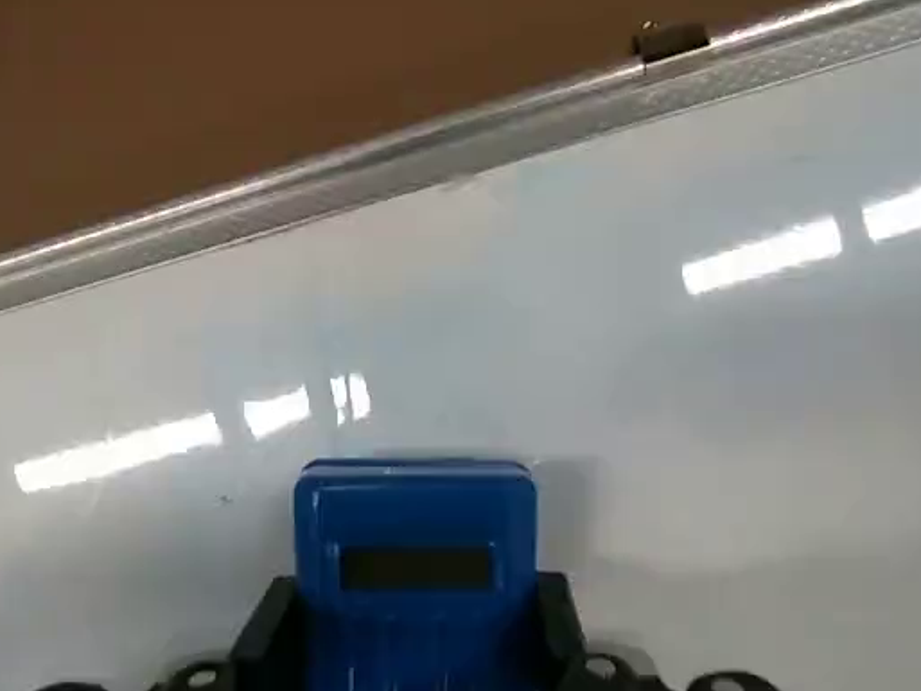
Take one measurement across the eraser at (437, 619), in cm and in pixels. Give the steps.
True size ≈ 4.3 cm
Edges: (310, 621), (527, 619)
Size in pixels = √((527 − 310)² + (621 − 619)²) = 217 px
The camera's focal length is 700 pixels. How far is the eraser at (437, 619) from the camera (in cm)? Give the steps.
Depth = focal length × true size / size in pixels = 700 × 4.3 / 217 = 13.9 cm
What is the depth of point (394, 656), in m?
0.136
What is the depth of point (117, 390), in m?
0.190
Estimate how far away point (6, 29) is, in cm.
21.5
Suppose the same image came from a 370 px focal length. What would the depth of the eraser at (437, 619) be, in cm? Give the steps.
Depth = focal length × true size / size in pixels = 370 × 4.3 / 217 = 7.3 cm
